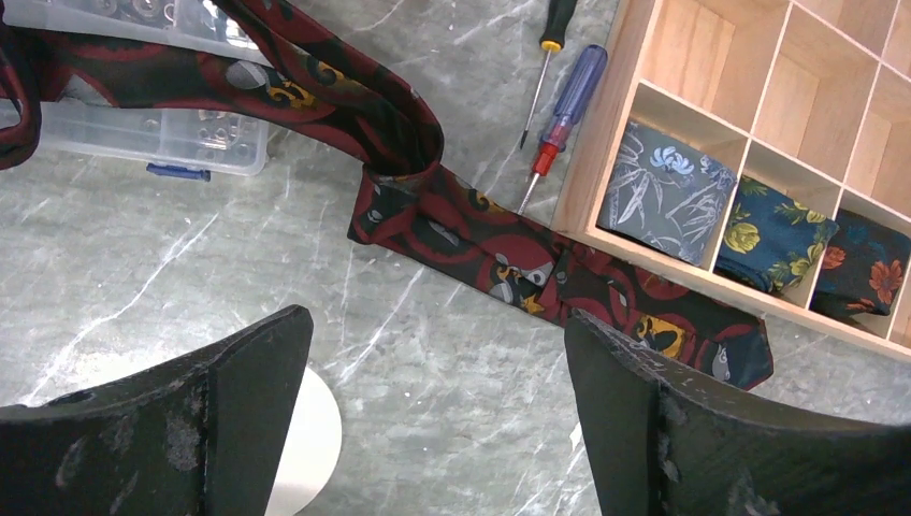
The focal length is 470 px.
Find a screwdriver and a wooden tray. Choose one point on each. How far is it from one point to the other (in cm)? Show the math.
Screwdriver: pixel (580, 86), depth ≈ 33.7 cm
Wooden tray: pixel (769, 69), depth ≈ 34.6 cm
Difference across the image ≈ 14.7 cm
Depth difference = 34.6 - 33.7 = 0.9 cm
Total distance = sqrt(difference across the image^2 + depth difference^2) = sqrt(14.7^2 + 0.9^2) = 14.7 cm
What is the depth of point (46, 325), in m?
0.264
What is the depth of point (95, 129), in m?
0.230
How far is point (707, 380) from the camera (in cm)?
9.0
